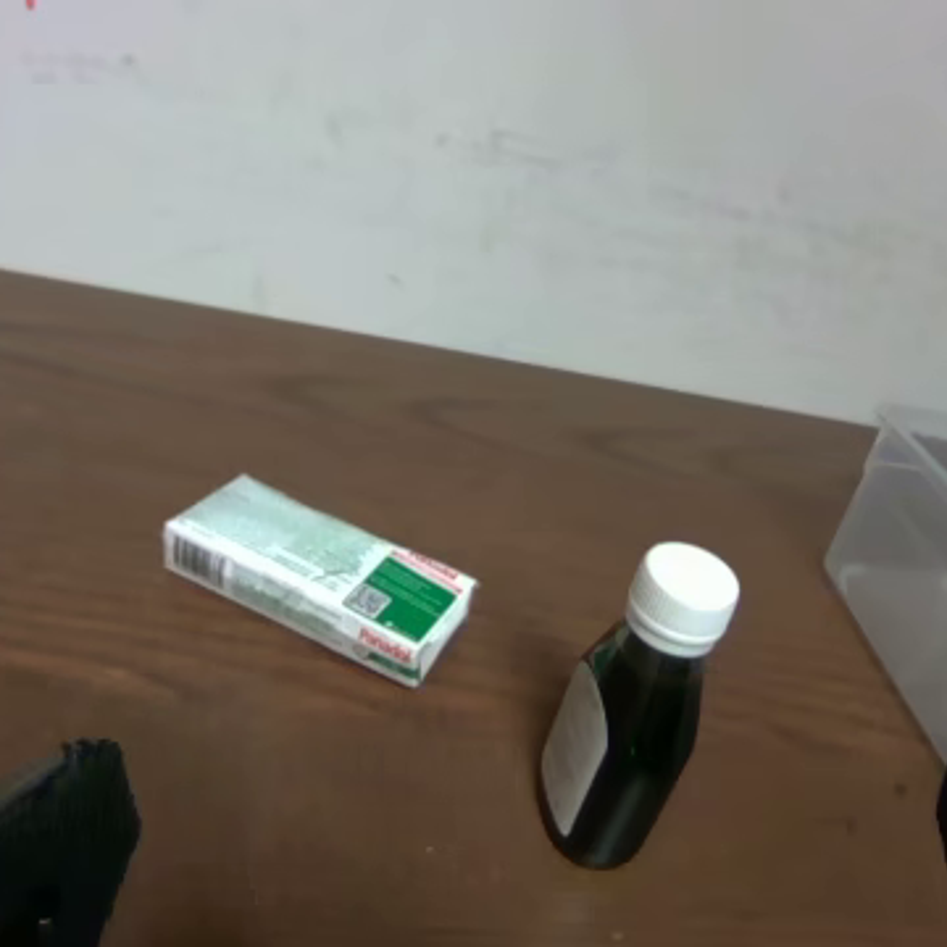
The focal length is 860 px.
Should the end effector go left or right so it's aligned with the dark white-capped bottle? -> Right
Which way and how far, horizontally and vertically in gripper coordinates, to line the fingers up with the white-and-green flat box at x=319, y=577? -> Left 0.077 meters, down 0.113 meters
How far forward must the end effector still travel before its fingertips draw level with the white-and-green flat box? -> Approx. 0.215 meters
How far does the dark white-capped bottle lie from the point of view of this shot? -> Approx. 0.258 meters
